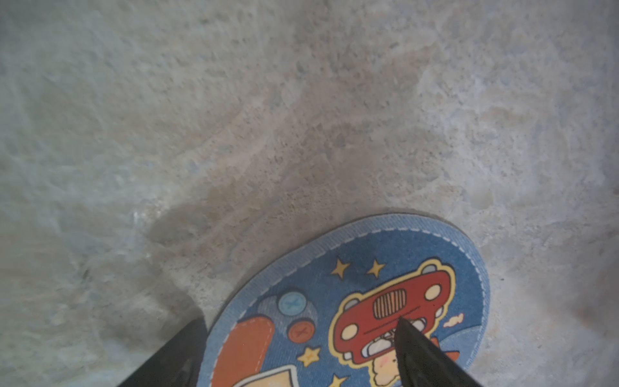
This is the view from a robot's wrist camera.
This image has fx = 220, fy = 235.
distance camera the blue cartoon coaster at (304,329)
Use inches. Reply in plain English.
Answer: The range from the camera to the blue cartoon coaster is 4.1 inches.
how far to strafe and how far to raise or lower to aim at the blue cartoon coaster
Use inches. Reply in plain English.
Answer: Depth aside, aligning with the blue cartoon coaster needs a move of 0.0 inches to the right and 0.4 inches down.
